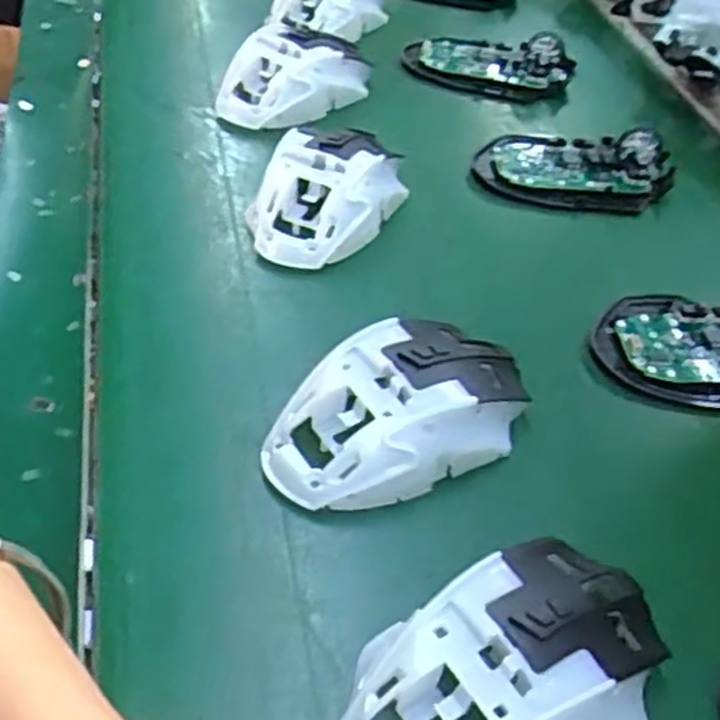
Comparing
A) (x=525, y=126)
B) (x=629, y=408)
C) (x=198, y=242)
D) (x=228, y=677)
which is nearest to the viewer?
(x=228, y=677)

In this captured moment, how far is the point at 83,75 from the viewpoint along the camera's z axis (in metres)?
0.550

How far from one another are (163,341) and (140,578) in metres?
0.133

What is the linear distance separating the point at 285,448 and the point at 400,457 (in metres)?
0.047

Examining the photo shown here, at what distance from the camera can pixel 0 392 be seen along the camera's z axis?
0.355 metres

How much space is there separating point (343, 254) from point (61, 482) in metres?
0.185

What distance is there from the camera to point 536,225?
46.6cm

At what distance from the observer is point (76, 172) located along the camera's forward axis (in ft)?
1.552

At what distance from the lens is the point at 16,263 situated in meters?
0.408

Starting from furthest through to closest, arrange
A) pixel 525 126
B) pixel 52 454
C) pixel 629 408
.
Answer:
pixel 525 126 > pixel 629 408 > pixel 52 454

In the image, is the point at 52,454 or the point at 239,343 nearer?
the point at 52,454

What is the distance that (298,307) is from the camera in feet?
1.333

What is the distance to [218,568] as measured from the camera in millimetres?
302

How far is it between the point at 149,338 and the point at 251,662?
175 millimetres

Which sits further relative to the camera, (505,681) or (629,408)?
(629,408)

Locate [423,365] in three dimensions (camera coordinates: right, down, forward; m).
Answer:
(0.025, 0.002, 0.333)

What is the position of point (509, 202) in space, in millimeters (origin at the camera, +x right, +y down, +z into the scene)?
(86, -90, 483)

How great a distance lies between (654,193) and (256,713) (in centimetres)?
37.3

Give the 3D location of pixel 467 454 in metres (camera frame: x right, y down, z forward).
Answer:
(0.042, 0.038, 0.332)

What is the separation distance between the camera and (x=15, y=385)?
0.357 m

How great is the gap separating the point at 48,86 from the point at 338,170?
0.723 feet

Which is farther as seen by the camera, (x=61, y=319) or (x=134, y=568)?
(x=61, y=319)

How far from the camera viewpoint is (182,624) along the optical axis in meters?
0.288
